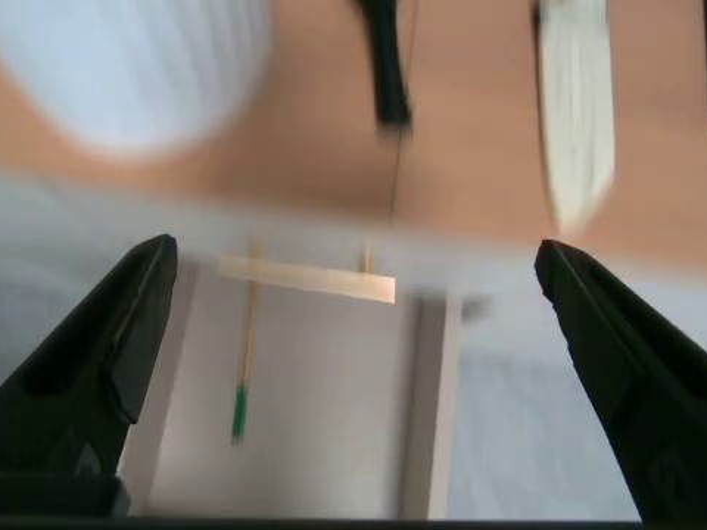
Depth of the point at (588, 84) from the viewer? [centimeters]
33.7 cm

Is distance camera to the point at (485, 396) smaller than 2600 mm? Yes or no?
yes

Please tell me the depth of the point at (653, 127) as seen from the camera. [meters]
0.346 m

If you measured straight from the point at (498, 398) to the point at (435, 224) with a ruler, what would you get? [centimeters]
85.2 cm

